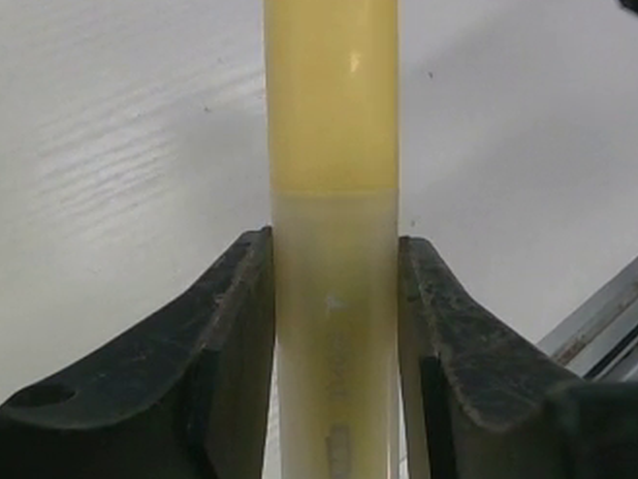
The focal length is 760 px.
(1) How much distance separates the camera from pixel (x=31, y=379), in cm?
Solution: 26.2
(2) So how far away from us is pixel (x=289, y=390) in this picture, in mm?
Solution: 148
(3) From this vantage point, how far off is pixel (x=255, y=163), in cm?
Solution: 30.6
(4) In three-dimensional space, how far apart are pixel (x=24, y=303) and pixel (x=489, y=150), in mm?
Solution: 211
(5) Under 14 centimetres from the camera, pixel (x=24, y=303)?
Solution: no
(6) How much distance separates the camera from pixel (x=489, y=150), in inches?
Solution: 14.0
